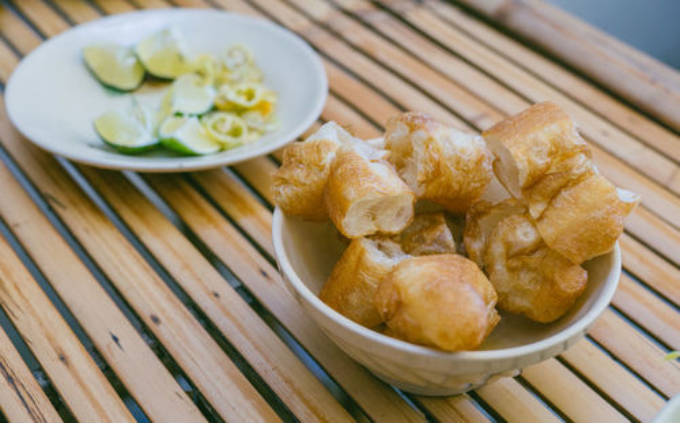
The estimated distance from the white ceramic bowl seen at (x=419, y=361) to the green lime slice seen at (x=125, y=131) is 10.6 inches.
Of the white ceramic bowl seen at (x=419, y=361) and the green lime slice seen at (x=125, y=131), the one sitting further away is the green lime slice.
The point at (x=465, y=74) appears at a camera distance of 26.7 inches.
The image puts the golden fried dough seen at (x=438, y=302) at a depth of 15.3 inches.
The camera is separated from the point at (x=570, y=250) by 16.4 inches.
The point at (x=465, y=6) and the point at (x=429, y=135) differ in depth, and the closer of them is the point at (x=429, y=135).
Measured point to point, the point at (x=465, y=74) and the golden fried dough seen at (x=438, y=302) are 12.6 inches apart.
